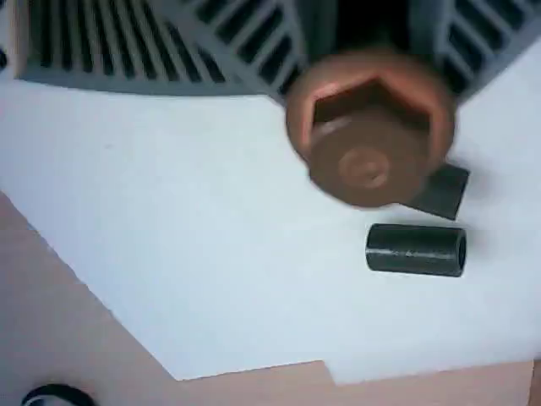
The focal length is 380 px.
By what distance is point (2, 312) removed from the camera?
21.1 centimetres

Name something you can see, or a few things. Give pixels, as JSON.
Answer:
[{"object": "held bolt", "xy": [368, 139]}]
